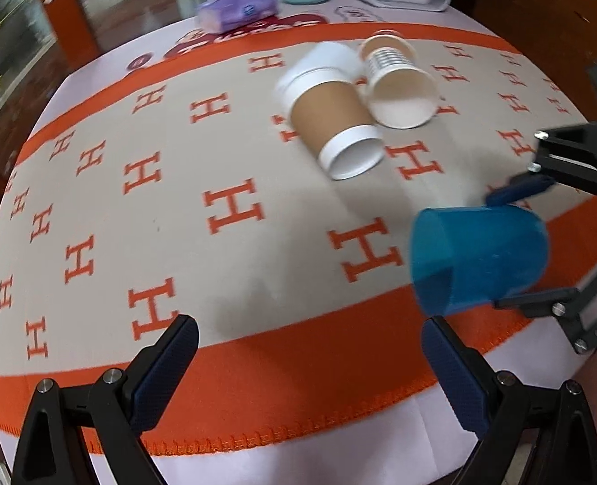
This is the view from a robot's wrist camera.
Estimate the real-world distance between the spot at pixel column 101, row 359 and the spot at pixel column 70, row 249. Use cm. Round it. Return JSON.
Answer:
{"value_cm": 12}
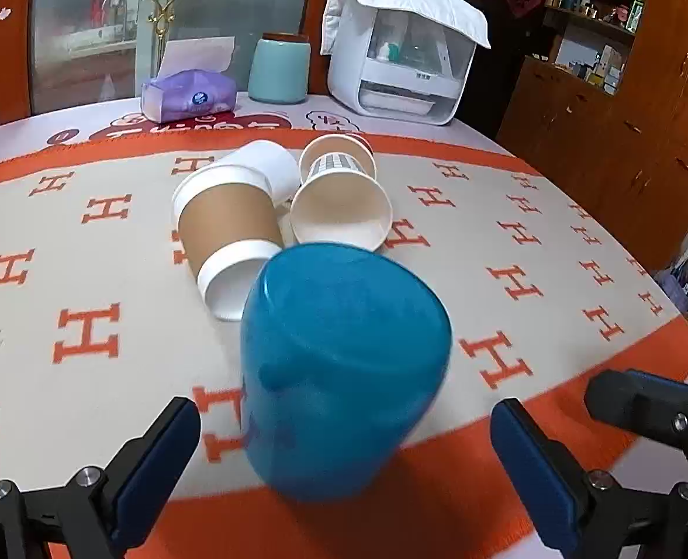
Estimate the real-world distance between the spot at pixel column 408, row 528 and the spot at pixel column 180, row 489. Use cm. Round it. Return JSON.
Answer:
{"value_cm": 11}
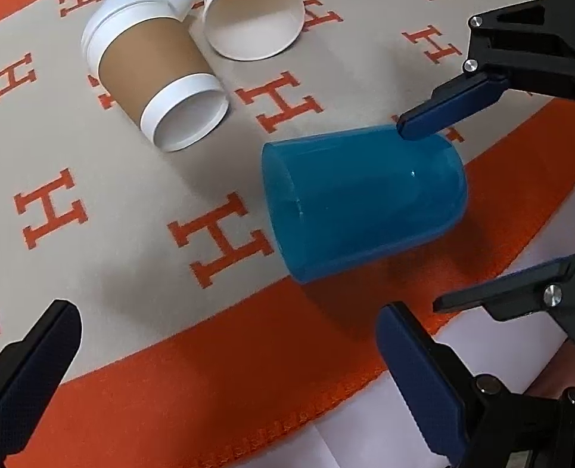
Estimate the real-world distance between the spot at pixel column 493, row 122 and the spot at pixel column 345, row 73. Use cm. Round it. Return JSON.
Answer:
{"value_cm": 14}
